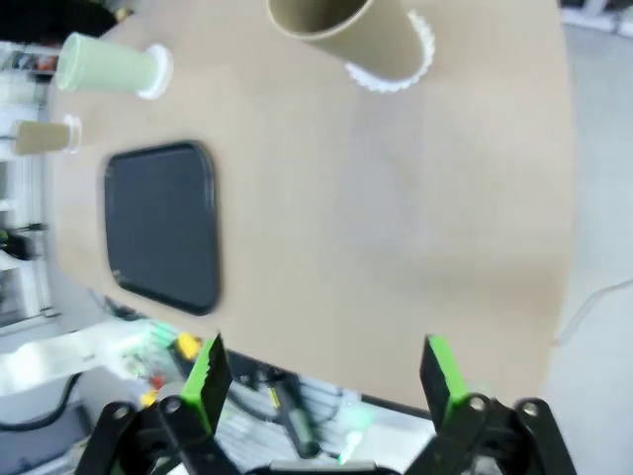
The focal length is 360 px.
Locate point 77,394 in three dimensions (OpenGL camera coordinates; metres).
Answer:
(-3.173, -1.922, -3.629)

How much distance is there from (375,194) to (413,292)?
10.9 centimetres

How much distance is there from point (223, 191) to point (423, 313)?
299mm

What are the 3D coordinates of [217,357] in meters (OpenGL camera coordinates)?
(-0.038, -0.040, -0.123)

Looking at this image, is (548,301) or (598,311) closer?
(548,301)

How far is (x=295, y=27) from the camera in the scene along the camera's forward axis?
231 mm

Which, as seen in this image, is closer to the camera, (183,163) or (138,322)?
(183,163)

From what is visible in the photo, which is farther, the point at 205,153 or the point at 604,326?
the point at 604,326

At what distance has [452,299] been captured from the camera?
1.117 ft

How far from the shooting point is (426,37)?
0.31 m

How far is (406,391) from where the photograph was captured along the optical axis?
376 mm

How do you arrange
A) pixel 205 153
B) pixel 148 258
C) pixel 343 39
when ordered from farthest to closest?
pixel 148 258, pixel 205 153, pixel 343 39

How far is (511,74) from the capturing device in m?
0.28

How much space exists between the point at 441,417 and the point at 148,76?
0.60 m

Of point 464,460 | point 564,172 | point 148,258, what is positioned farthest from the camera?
point 148,258

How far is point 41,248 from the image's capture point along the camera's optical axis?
3.19 meters

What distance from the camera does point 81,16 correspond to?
155.9cm

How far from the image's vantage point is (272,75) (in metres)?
0.40

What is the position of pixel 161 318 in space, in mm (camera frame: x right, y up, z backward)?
(-287, -129, -593)

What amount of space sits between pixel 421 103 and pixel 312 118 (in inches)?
4.91

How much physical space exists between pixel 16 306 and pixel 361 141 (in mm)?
4296

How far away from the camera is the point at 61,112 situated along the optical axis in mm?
731

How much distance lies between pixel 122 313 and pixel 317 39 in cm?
93.6
